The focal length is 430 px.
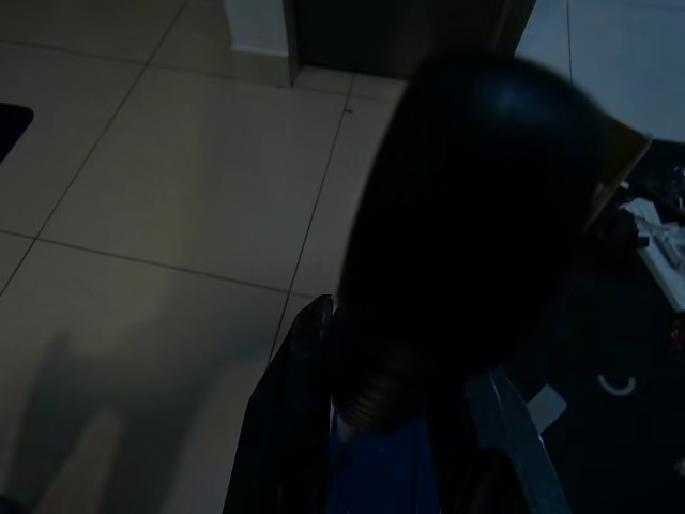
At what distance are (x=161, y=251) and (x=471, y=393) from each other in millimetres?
880

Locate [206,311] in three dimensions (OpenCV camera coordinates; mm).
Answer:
(-261, 106, 815)

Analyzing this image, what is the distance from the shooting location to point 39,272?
0.840 metres

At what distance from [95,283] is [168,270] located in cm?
14.2

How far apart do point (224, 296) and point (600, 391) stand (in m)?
0.687

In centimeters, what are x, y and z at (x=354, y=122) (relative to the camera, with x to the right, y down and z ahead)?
(2.8, -31.1, 100.3)

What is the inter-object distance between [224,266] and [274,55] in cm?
50.6

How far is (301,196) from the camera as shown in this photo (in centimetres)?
91.2

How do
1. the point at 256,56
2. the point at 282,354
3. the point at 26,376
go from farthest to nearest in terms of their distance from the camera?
1. the point at 256,56
2. the point at 26,376
3. the point at 282,354

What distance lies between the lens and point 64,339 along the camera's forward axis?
0.800 meters

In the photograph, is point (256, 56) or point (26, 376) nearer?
point (26, 376)

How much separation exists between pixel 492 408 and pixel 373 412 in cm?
1.9

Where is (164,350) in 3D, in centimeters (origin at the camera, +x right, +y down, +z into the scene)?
(-33.3, 17.8, 79.4)

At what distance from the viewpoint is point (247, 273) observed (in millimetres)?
842

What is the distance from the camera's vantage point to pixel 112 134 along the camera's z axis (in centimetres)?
98.2

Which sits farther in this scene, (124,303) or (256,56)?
(256,56)

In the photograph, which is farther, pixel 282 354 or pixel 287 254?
pixel 287 254

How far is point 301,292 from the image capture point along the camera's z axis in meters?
0.827

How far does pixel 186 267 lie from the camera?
846 millimetres

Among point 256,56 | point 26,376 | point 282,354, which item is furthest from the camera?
point 256,56

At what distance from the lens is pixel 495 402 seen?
6.9cm

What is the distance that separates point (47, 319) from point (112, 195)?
0.280 m

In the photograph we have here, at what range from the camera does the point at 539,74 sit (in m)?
0.052
